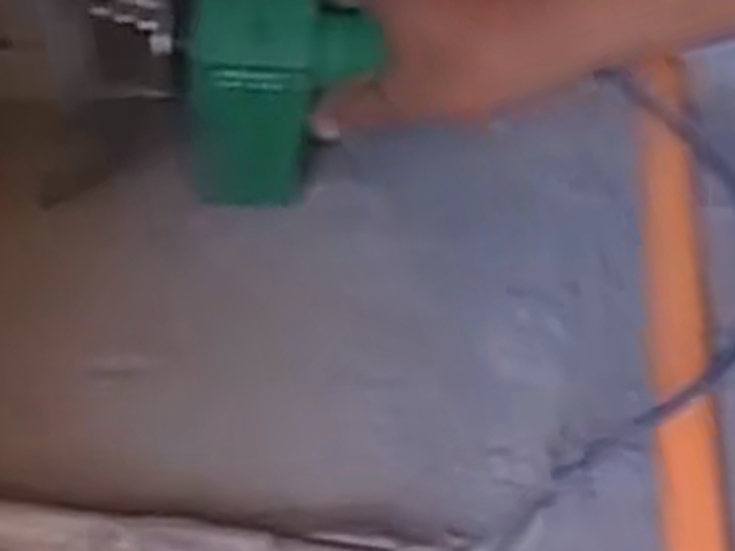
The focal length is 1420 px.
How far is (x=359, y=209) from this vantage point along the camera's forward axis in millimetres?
707

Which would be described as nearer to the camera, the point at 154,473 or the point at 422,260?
the point at 154,473

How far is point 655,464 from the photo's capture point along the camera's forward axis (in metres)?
0.638

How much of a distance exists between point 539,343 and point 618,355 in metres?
0.036

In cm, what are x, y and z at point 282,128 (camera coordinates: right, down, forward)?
(-3.8, -6.6, 64.0)

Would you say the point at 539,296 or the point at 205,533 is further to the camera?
the point at 539,296

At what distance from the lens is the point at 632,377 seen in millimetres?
655

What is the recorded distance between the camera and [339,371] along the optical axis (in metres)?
0.654

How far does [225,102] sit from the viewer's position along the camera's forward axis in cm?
62.6

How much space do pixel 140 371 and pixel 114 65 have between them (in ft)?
0.457

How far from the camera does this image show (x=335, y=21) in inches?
24.07

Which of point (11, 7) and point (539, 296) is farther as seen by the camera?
point (539, 296)

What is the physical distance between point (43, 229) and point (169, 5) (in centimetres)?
13.8

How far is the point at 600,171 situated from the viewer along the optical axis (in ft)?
2.348

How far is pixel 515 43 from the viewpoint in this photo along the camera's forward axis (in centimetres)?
54.1

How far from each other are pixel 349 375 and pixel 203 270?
8.9cm

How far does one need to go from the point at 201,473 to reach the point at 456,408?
0.116 m

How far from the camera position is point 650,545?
24.76 inches

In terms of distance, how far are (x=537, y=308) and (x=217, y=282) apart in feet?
0.490

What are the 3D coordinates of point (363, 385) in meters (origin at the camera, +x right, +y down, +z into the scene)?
(-0.002, 0.050, 0.650)

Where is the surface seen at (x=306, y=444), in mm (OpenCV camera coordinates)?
(-27, 75, 633)
